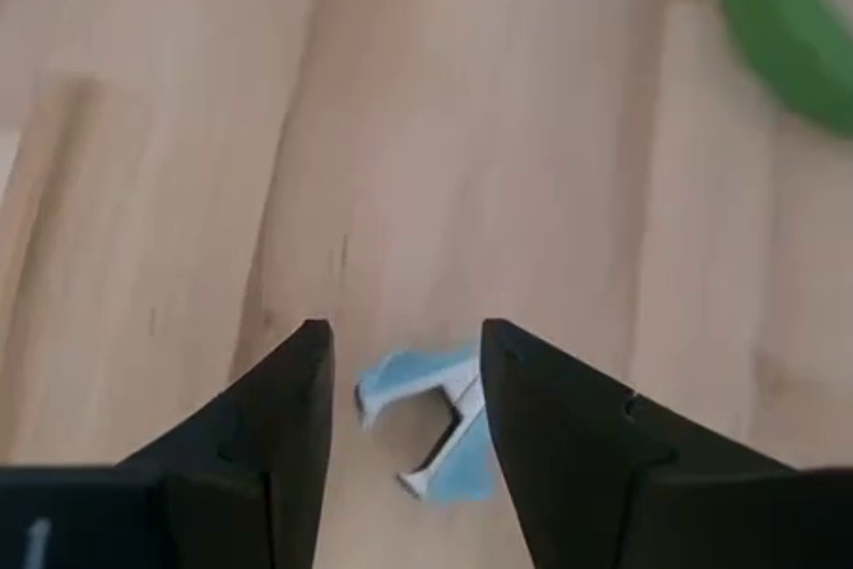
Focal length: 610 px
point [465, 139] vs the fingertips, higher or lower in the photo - higher
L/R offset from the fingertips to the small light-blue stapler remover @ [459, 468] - 0.021 metres right
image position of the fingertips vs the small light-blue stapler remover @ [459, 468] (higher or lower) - higher
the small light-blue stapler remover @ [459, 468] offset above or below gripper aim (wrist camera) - 0.071 metres down
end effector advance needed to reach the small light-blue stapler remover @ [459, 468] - 0.053 metres
